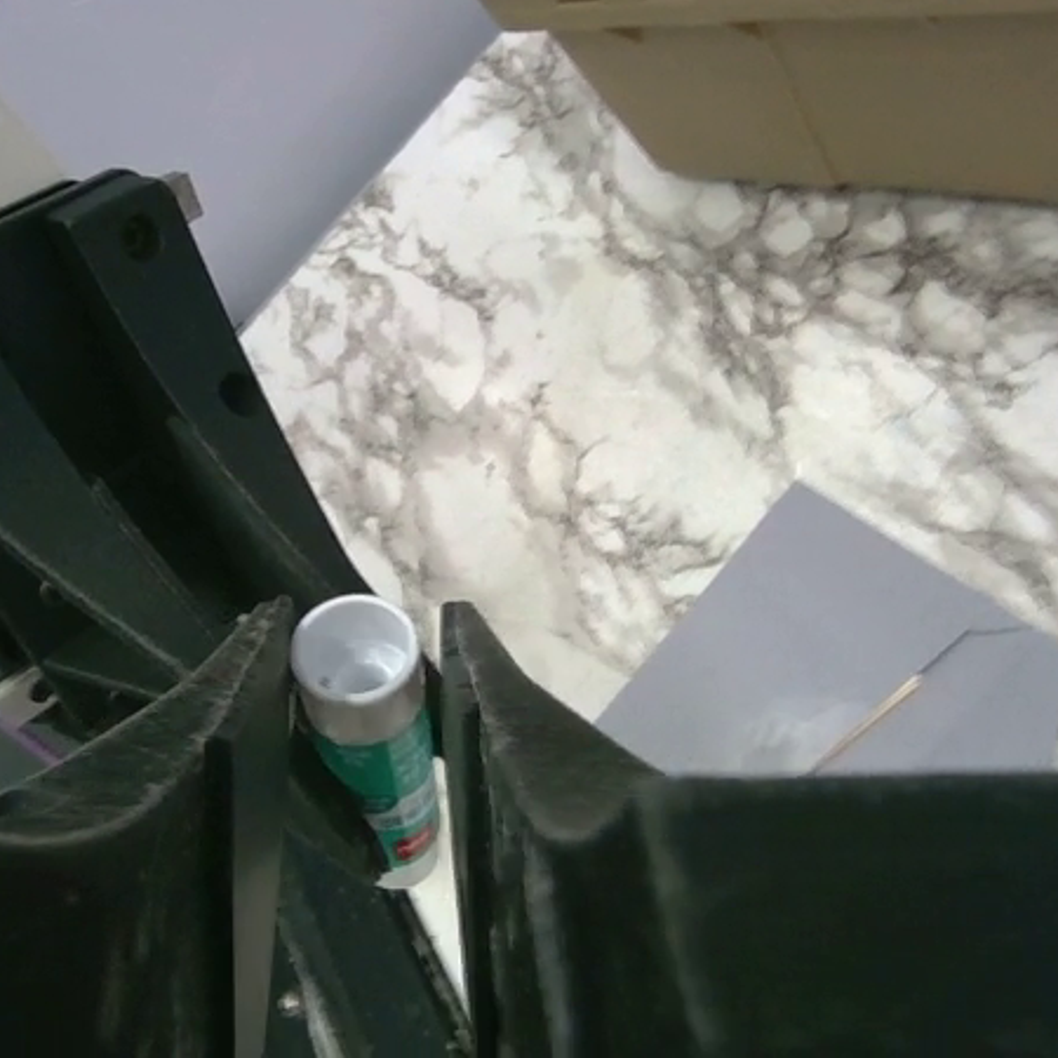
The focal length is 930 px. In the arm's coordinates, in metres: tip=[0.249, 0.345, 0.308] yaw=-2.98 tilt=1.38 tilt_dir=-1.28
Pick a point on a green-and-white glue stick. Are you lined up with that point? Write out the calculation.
Green-and-white glue stick: at (358, 657)
Where the gripper would land if lowered straight down: (823, 815)
Error right in the picture ≈ 0.005 m, ignoring height (the point only appears left of the landing spot because of the viewpoint)
Error up in the picture ≈ -0.010 m, ignoring height (the point only appears above the landing spot because of the viewpoint)
Picture right, in the arm's axes = (cos(yaw), sin(yaw)) = (cos(-2.98), sin(-2.98)) = (-0.987, -0.161)
Picture up, in the arm's axes = (-sin(yaw), cos(yaw)) = (0.161, -0.987)
Move = error right × picture right + error up × picture up = 0.005 × (-0.987, -0.161) + (-0.010) × (0.161, -0.987) = (-0.007, 0.009) m
New position = tip + move = (0.249, 0.345) + (-0.007, 0.009) = (0.242, 0.354) m
Distance to move = √((-0.007)² + 0.009²) = 0.011 m
Lined up (within 0.02 m)? 0.011 < 0.02, so yes
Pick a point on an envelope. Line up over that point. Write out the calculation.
Envelope: at (833, 657)
Where the gripper would land if lowered straight down: (823, 815)
Error right in the picture ≈ 0.017 m
Error up in the picture ≈ 0.061 m
Picture right, in the arm's axes = (cos(yaw), sin(yaw)) = (cos(-2.98), sin(-2.98)) = (-0.987, -0.161)
Picture up, in the arm's axes = (-sin(yaw), cos(yaw)) = (0.161, -0.987)
Move = error right × picture right + error up × picture up = 0.017 × (-0.987, -0.161) + 0.061 × (0.161, -0.987) = (-0.007, -0.063) m
New position = tip + move = (0.249, 0.345) + (-0.007, -0.063) = (0.242, 0.282) m
Distance to move = √((-0.007)² + (-0.063)²) = 0.063 m
Lined up already (within 0.02 m)? 0.063 ≥ 0.02, so no
